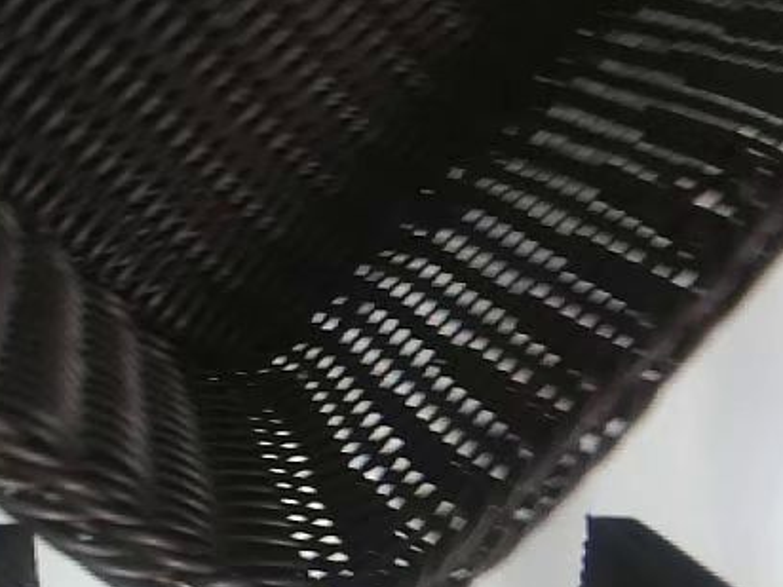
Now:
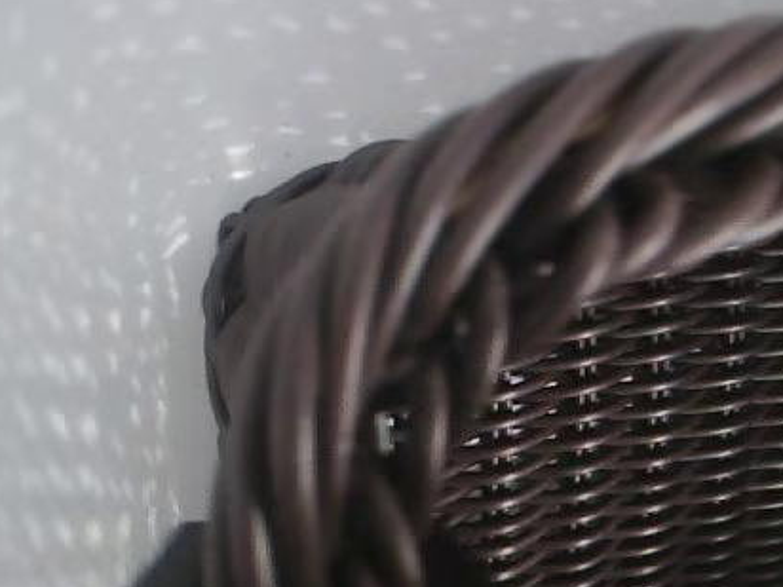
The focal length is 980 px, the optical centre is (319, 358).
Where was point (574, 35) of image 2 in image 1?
out of view
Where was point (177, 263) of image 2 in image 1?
out of view
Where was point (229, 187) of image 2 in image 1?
out of view
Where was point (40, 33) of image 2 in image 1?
out of view
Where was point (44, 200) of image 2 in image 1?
out of view
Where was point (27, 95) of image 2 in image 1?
out of view
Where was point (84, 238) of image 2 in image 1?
out of view
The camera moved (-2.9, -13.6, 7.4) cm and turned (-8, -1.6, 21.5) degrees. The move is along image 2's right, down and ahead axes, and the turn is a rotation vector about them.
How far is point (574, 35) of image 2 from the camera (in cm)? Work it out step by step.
Same point in image 1: out of view, so can't triangulate
Depth ≈ 17.2 cm
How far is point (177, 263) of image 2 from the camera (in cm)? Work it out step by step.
Same point in image 1: out of view, so can't triangulate
Depth ≈ 15.4 cm
